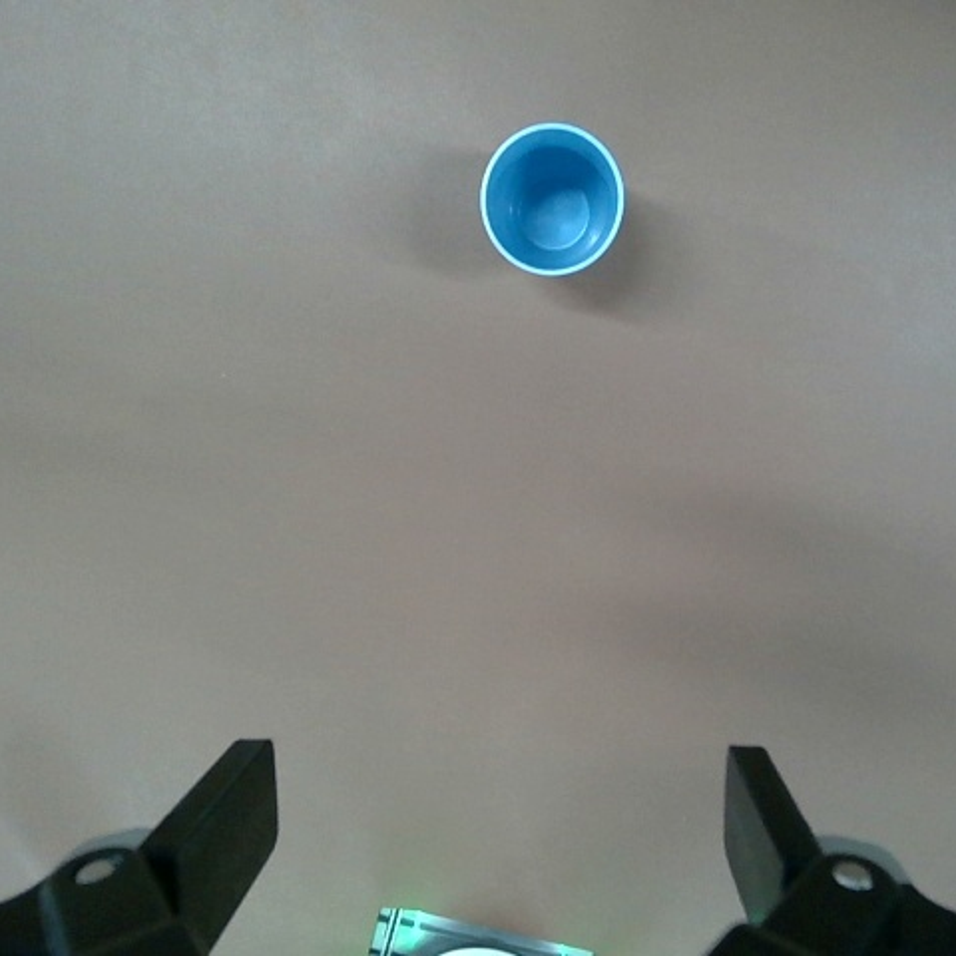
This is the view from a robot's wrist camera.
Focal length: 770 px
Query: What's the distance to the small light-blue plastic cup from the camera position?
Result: It's about 51.0 cm away.
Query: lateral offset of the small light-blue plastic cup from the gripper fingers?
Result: 0.9 cm to the right or so.
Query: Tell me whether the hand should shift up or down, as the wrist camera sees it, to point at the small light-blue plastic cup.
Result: The gripper should go up.
